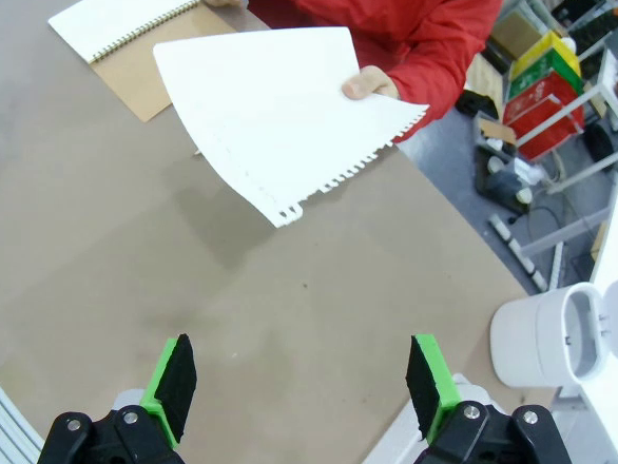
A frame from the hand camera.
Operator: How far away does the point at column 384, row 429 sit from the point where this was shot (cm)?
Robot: 41.5 cm
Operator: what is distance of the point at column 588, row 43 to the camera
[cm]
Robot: 208.9 cm
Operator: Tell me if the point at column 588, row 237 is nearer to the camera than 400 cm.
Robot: yes
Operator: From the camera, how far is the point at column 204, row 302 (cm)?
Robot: 39.9 cm
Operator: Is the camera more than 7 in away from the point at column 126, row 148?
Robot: yes
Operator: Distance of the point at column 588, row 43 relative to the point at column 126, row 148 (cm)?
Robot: 316.1 cm
